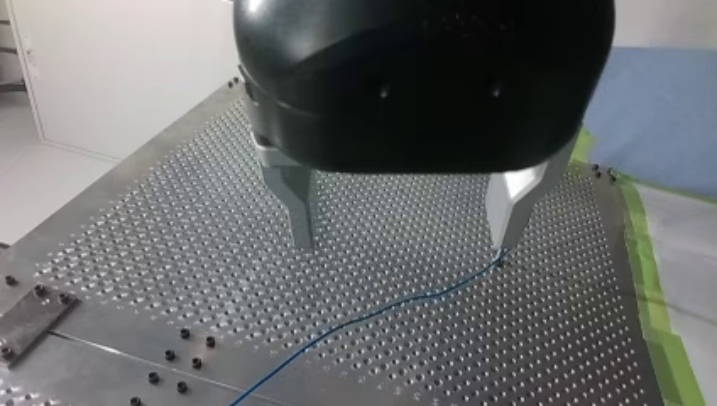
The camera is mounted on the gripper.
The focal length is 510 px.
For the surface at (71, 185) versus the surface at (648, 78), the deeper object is the surface at (71, 185).
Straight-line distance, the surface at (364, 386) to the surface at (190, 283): 24.5 cm.
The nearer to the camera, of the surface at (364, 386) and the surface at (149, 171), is the surface at (364, 386).
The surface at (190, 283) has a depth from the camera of 61.9 cm.
